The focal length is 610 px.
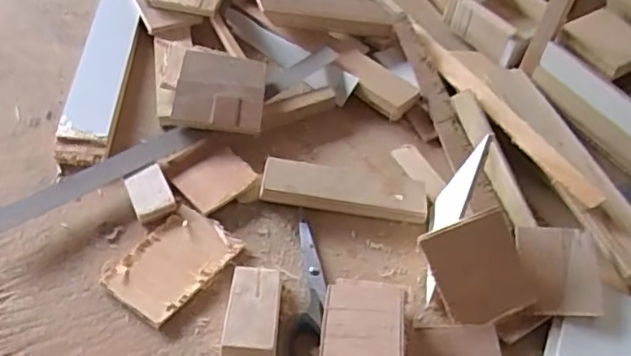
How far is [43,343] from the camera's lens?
44.2cm

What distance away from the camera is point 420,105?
0.62m

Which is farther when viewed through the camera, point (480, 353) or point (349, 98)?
point (349, 98)

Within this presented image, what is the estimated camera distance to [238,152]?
1.839 ft

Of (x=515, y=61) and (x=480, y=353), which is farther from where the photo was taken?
(x=515, y=61)

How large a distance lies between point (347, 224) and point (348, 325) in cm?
10.8

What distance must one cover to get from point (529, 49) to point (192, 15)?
0.34 meters

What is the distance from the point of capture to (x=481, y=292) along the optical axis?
46.5cm

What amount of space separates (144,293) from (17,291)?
97mm

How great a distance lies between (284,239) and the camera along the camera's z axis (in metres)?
0.51

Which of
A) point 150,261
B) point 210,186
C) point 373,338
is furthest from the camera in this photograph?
point 210,186

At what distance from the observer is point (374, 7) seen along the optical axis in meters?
0.68

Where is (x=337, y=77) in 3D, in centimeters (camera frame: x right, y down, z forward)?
(2.1, -9.9, 60.9)

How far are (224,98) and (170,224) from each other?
131 mm

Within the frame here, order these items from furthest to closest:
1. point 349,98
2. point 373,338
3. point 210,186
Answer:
point 349,98, point 210,186, point 373,338

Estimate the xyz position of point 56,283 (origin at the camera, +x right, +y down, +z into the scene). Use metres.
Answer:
(-0.200, 0.082, 0.471)

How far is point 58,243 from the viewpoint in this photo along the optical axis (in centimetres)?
49.3

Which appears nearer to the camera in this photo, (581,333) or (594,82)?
(581,333)

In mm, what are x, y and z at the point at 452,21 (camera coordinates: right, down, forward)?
(151, -172, 681)

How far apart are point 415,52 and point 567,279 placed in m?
0.29

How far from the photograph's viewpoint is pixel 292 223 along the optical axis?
1.711 ft

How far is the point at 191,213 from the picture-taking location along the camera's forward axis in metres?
0.51

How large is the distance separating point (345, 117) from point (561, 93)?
0.690 ft
